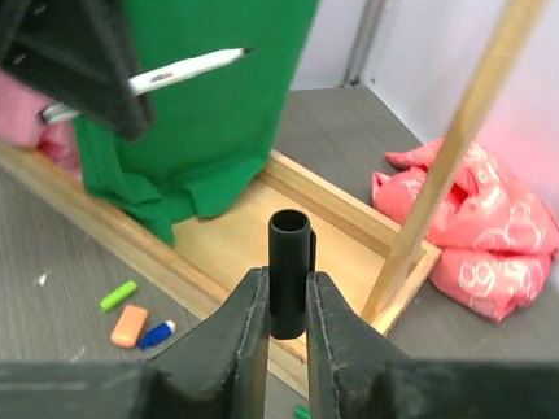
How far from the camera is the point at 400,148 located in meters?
0.838

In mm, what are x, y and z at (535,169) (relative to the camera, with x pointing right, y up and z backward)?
(357, 56, -699)

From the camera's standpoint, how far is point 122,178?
1.742ft

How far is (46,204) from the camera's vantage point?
0.608 metres

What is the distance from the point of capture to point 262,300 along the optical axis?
118 millimetres

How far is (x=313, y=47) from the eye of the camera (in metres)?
0.950

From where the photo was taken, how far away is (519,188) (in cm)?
69.4

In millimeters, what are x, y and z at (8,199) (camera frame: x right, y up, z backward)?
(-317, 12, -603)

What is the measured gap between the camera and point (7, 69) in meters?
0.270

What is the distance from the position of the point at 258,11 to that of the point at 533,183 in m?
0.460

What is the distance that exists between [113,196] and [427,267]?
355mm

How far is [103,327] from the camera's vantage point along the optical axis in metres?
0.503

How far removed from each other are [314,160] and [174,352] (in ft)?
2.286

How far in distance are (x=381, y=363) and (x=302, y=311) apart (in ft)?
0.219

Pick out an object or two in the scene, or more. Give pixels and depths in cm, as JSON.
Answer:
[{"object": "black pen cap", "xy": [289, 239], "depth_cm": 13.0}]

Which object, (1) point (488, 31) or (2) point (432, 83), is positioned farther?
(2) point (432, 83)

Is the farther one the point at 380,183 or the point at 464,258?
the point at 380,183
